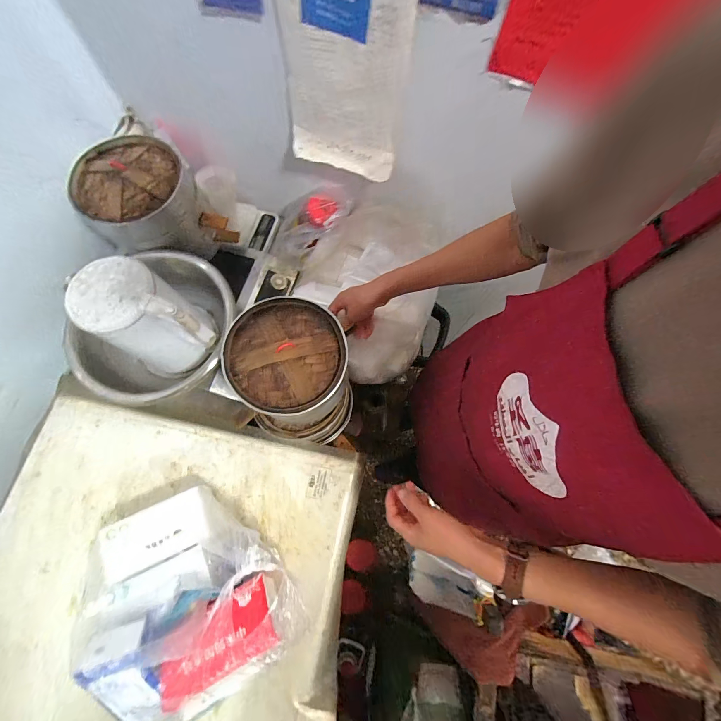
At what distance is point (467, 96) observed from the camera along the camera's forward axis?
0.54 m

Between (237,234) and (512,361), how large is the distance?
2.171ft

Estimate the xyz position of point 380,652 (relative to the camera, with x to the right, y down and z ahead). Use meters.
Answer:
(0.063, 0.934, 1.041)

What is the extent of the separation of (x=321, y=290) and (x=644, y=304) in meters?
0.64

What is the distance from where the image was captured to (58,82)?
2.064 feet

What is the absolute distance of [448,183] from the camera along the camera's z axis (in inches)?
27.18

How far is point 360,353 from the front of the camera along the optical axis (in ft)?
2.41

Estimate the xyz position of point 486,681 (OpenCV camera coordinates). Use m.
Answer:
(0.304, 0.775, 0.787)

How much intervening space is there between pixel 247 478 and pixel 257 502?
5.0 cm

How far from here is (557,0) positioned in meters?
0.39

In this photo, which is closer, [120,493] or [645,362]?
[645,362]

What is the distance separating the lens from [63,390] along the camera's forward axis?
685 mm

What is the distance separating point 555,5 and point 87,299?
2.432 ft

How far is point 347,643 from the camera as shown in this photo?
1.05 meters

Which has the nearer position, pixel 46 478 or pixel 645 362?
pixel 645 362

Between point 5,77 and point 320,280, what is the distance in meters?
0.66

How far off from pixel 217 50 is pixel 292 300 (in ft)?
1.45

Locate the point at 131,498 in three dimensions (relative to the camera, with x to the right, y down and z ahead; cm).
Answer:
(-44.1, 26.5, 62.7)

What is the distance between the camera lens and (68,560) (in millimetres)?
587

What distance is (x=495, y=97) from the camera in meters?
0.55

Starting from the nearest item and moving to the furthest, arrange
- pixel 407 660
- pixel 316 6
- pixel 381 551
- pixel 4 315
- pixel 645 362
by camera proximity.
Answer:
pixel 645 362, pixel 316 6, pixel 4 315, pixel 407 660, pixel 381 551

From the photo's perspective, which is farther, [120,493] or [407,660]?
[407,660]

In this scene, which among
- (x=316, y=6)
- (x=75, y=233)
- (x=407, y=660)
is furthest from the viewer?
(x=407, y=660)
